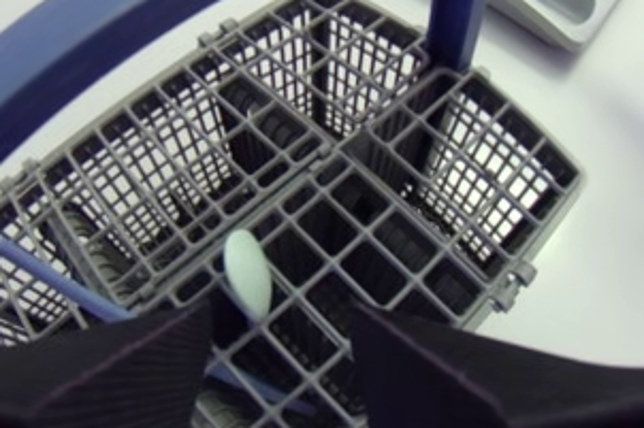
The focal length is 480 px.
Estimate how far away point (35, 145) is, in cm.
32.3
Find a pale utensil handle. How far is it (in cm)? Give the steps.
Location: (244, 277)
Opposite edges: (241, 231), (254, 322)
Size in pixels = √((254 − 241)² + (322 − 231)²) = 92 px
True size ≈ 2.7 cm
Depth = focal length × true size ÷ size in pixels = 480 × 2.7 ÷ 92 = 14.1 cm
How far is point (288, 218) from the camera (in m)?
0.153
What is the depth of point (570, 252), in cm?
26.3
